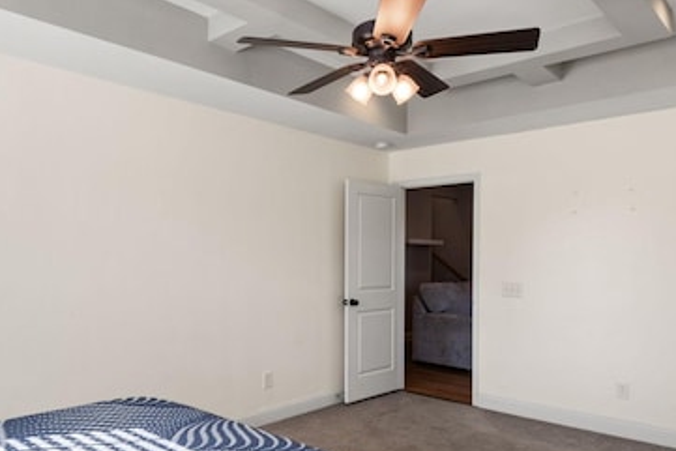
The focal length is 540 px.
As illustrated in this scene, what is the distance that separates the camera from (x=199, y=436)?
1.81 m

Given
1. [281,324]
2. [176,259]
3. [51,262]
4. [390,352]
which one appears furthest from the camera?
[390,352]

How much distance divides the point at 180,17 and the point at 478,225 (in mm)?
3040

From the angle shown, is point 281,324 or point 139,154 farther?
point 281,324

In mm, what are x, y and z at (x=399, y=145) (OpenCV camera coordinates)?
(552, -727, 5088)

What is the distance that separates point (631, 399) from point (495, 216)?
5.71ft

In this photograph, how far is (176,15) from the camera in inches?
120

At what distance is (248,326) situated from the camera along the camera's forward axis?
158 inches

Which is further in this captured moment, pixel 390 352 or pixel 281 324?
pixel 390 352

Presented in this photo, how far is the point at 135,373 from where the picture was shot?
3336 mm

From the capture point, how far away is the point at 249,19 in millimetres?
2892

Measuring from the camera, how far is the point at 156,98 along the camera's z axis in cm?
355

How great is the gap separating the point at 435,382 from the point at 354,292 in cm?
155

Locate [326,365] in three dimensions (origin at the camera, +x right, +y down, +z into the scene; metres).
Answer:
(-0.11, 1.23, 4.64)

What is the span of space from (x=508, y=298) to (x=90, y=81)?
3590 mm

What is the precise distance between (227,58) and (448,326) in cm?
395

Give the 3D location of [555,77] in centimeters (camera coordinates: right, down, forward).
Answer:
(148, -101, 391)

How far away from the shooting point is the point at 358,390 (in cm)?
474

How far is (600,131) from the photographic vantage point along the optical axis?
4.28 meters

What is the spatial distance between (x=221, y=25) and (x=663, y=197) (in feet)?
10.5

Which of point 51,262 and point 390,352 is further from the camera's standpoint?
point 390,352

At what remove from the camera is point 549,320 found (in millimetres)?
4426

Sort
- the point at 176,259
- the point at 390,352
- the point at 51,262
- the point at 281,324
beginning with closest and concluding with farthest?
the point at 51,262, the point at 176,259, the point at 281,324, the point at 390,352
